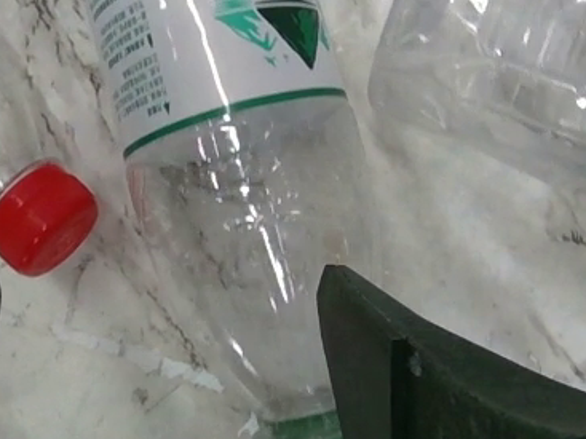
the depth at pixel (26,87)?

Estimated at 231 mm.

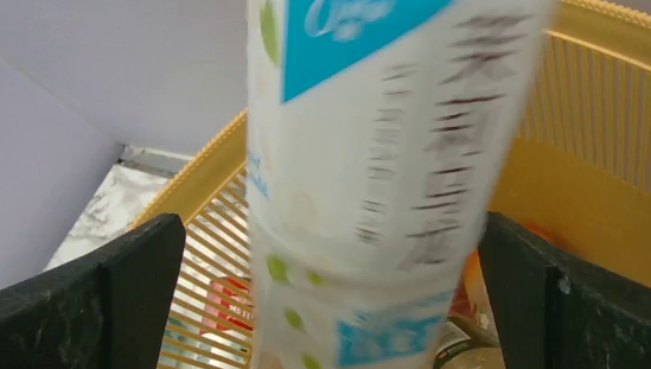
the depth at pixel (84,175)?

Estimated at 834 mm.

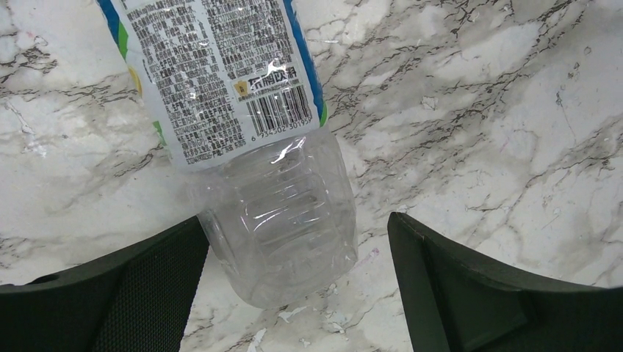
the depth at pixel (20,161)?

Estimated at 149 mm.

